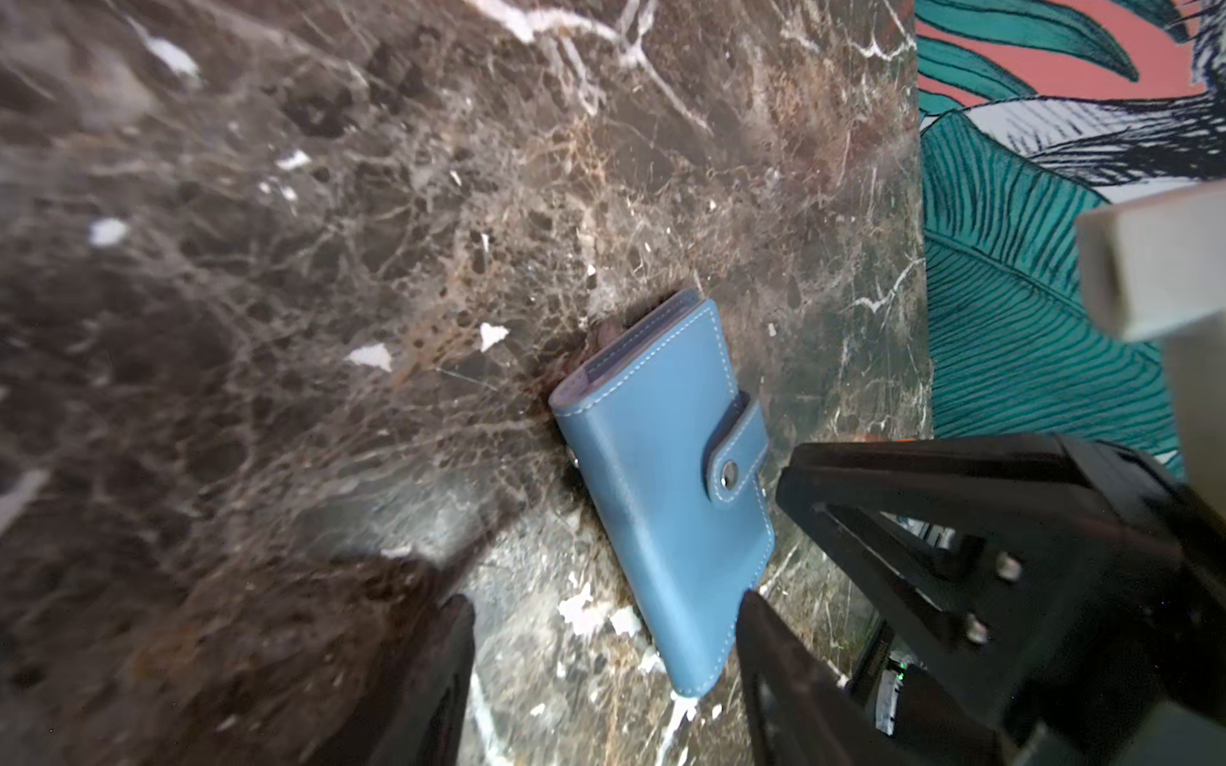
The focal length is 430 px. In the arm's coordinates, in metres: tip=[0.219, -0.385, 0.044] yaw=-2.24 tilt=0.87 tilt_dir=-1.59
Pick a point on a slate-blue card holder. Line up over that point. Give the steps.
Slate-blue card holder: at (661, 426)
Where the gripper would land: (520, 573)
Error right in the picture ≈ 0.036 m
Error up in the picture ≈ 0.036 m
Picture right, in the arm's axes = (cos(yaw), sin(yaw)) = (cos(-2.24), sin(-2.24)) = (-0.620, -0.784)
Picture up, in the arm's axes = (-sin(yaw), cos(yaw)) = (0.784, -0.620)
Move = error right × picture right + error up × picture up = 0.036 × (-0.620, -0.784) + 0.036 × (0.784, -0.620) = (0.006, -0.051) m
Goal = tip + move = (0.219, -0.385) + (0.006, -0.051) = (0.225, -0.436) m
Distance to move = √(0.006² + (-0.051)²) = 0.051 m
Already lined up (within 0.02 m)? 0.051 ≥ 0.02, so no
